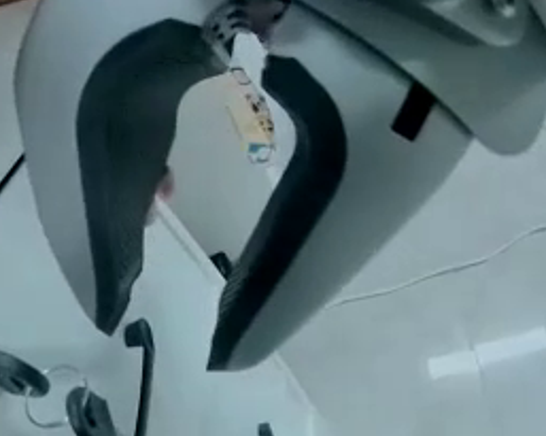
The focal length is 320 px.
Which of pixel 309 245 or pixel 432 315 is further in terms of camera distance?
pixel 432 315

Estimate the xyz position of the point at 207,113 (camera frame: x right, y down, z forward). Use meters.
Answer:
(-0.135, -0.237, 0.741)

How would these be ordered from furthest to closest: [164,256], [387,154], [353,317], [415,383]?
[353,317] → [415,383] → [164,256] → [387,154]

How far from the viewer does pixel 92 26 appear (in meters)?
0.08

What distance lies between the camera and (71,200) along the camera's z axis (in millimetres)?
94

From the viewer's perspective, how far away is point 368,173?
0.313 ft

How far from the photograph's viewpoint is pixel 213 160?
79.5 centimetres

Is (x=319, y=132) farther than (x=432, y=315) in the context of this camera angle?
No

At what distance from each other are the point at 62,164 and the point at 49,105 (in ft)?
0.07

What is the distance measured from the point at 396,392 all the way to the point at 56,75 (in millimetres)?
695

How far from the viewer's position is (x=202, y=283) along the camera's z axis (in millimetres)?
286

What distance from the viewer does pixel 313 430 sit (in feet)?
1.67

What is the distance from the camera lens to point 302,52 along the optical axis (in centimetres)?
8.9

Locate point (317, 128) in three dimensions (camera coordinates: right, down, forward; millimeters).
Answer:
(12, -24, 94)

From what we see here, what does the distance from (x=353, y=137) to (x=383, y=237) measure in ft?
0.10

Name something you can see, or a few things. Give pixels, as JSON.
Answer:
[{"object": "dark key tag", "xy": [88, 415]}]

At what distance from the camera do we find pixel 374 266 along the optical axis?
0.81 metres

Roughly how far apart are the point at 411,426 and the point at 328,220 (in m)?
0.62
